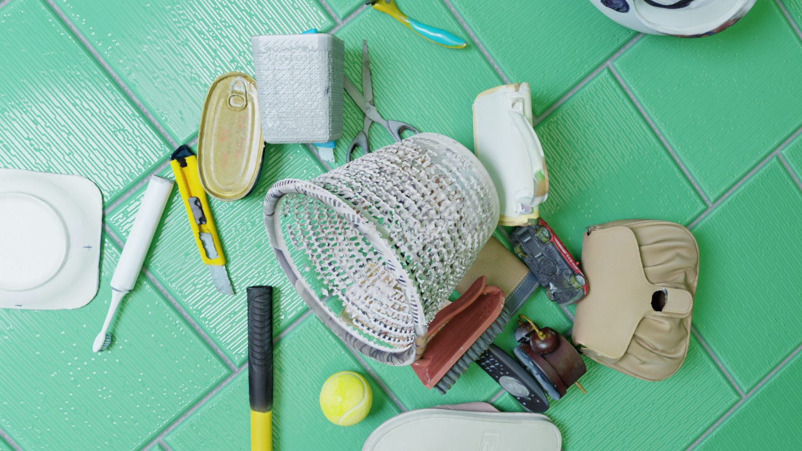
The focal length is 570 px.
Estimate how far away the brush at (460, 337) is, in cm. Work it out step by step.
Opposite edges: (497, 286), (416, 374)
Physical size across the view ≈ 14.4 cm
Size in pixels = sqrt((497 - 416)^2 + (374 - 286)^2) = 120 px
Distance from the camera = focal length * physical size / size in pixels = 570 * 14.4 / 120 = 68.4 cm
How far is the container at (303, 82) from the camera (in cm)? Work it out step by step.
Opposite edges: (297, 34), (297, 143)
Physical size across the view ≈ 12.3 cm
Size in pixels = 143 - 34 = 109 px
Distance from the camera = focal length * physical size / size in pixels = 570 * 12.3 / 109 = 64.3 cm
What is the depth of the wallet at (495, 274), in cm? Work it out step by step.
Opposite edges: (473, 263), (523, 304)
Physical size across the view ≈ 8.4 cm
Size in pixels = sqrt((523 - 473)^2 + (304 - 263)^2) = 65 px
Distance from the camera = focal length * physical size / size in pixels = 570 * 8.4 / 65 = 73.7 cm
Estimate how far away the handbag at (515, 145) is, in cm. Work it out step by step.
Opposite edges: (495, 87), (525, 225)
Physical size across the view ≈ 16.3 cm
Size in pixels = sqrt((525 - 495)^2 + (225 - 87)^2) = 141 px
Distance from the camera = focal length * physical size / size in pixels = 570 * 16.3 / 141 = 65.9 cm
